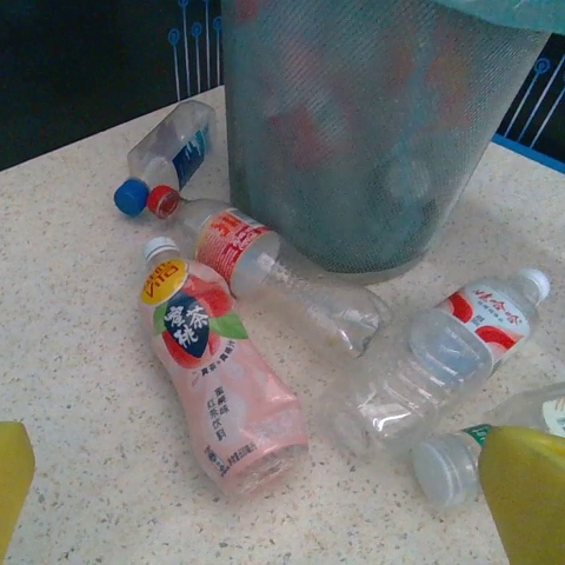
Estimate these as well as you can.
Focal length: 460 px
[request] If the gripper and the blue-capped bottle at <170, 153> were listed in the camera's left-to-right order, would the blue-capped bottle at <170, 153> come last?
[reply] no
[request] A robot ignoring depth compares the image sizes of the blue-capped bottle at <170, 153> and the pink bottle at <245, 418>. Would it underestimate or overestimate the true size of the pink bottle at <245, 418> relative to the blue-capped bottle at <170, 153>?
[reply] overestimate
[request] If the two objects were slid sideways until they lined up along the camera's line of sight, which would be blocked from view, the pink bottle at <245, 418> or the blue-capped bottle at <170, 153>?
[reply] the blue-capped bottle
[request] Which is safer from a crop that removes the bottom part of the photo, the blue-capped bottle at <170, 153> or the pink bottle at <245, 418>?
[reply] the blue-capped bottle
